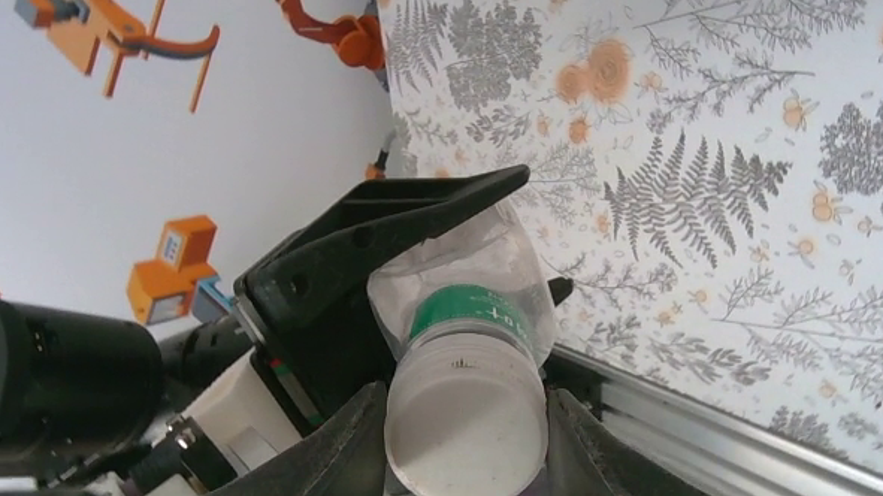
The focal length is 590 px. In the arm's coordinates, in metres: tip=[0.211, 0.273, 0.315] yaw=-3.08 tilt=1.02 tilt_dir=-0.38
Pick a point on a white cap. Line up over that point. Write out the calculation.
White cap: at (460, 426)
Spot straight below the gripper: right of the picture
Error right in the picture ≈ 0.012 m, after correcting for the viewing angle (in raw pixels, the point is left of the landing spot)
Error up in the picture ≈ 0.002 m
Picture right, in the arm's axes = (cos(yaw), sin(yaw)) = (cos(-3.08), sin(-3.08)) = (-0.998, -0.062)
Picture up, in the arm's axes = (-sin(yaw), cos(yaw)) = (0.062, -0.998)
Move = error right × picture right + error up × picture up = 0.012 × (-0.998, -0.062) + 0.002 × (0.062, -0.998) = (-0.012, -0.003) m
Goal = tip + move = (0.211, 0.273) + (-0.012, -0.003) = (0.199, 0.270) m
Distance to move = √((-0.012)² + (-0.003)²) = 0.012 m
Already lined up (within 0.02 m)? 0.012 < 0.02, so yes
